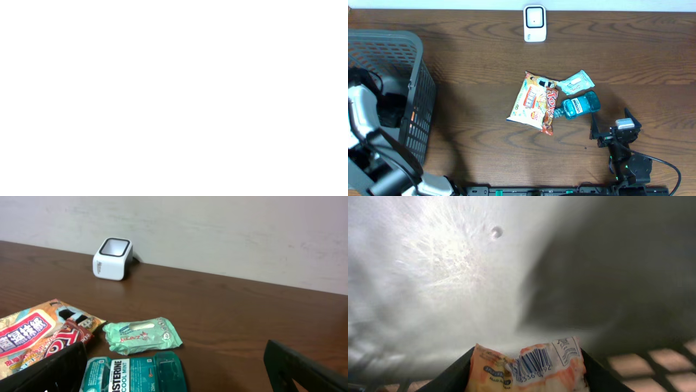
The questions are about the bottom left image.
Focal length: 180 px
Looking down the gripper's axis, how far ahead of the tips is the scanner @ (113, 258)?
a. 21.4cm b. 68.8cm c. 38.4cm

c

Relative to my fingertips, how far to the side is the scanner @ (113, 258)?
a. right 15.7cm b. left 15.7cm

b

